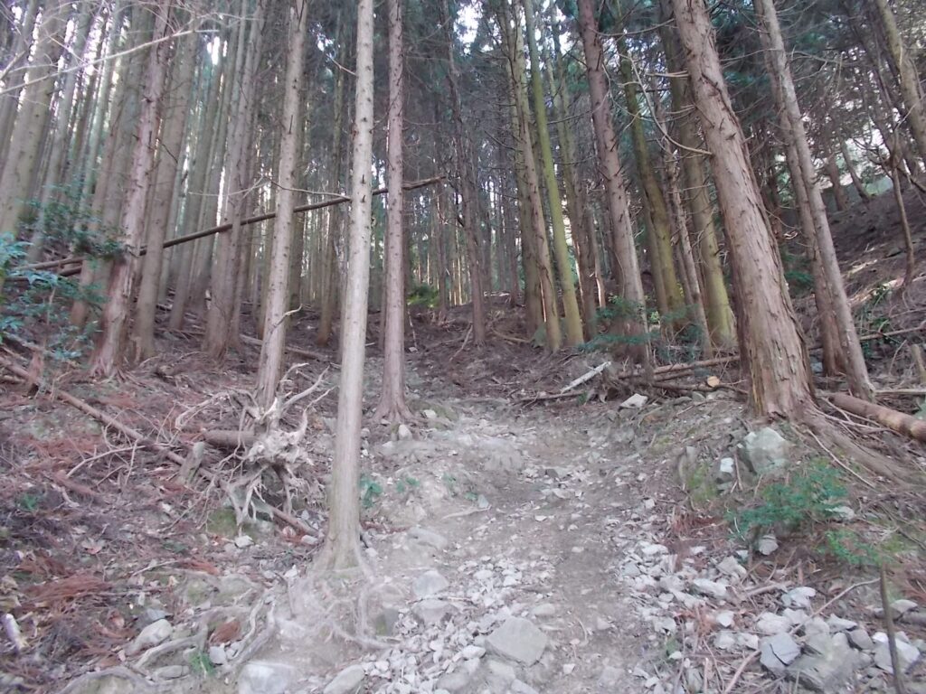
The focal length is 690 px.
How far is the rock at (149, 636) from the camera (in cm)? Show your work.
Edges: (126, 651), (172, 624)
Actual size ≈ 20.6 cm
Apparent size = sqrt((172 - 126)^2 + (651 - 624)^2) = 53 px
Distance from the camera = focal length * actual size / apparent size = 690 * 20.6 / 53 = 268.2 cm
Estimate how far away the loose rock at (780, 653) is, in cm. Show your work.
Edges: (779, 633), (779, 674)
Actual size ≈ 14.9 cm
Apparent size = 674 - 633 = 41 px
Distance from the camera = focal length * actual size / apparent size = 690 * 14.9 / 41 = 250.8 cm
